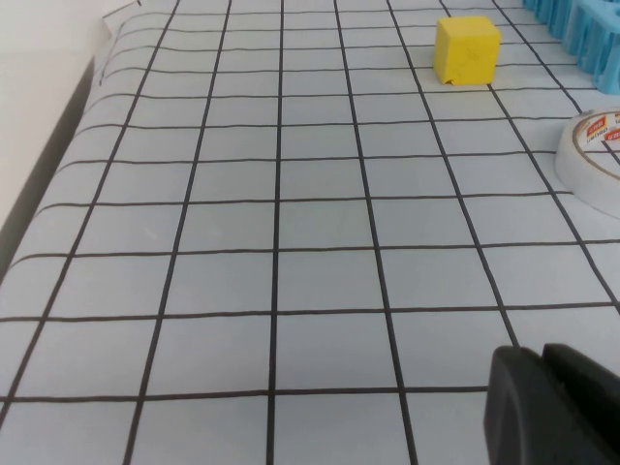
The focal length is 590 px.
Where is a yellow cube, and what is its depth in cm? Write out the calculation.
Position in the image: (465, 47)
Edge pixels: (434, 50), (498, 50)
Size in pixels = 498 - 434 = 64 px
Actual size ≈ 4.6 cm
Depth = focal length * actual size / size in pixels = 590 * 4.6 / 64 = 42.4 cm
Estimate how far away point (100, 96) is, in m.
0.426
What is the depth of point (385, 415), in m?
0.217
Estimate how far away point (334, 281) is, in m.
0.272
